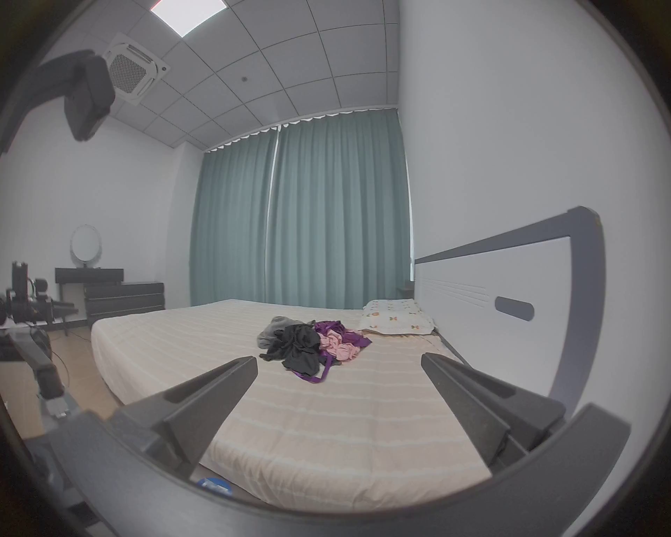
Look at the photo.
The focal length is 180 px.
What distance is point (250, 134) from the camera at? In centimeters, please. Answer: 234.0cm from the camera.
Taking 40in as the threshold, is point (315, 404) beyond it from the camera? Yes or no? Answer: no
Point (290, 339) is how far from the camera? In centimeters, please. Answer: About 75.1cm.
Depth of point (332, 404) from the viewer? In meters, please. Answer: Point (332, 404) sits about 0.414m away.
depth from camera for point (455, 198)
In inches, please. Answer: Roughly 27.5in from the viewpoint.
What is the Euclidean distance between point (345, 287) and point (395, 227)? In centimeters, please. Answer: Best guess: 85.2cm.
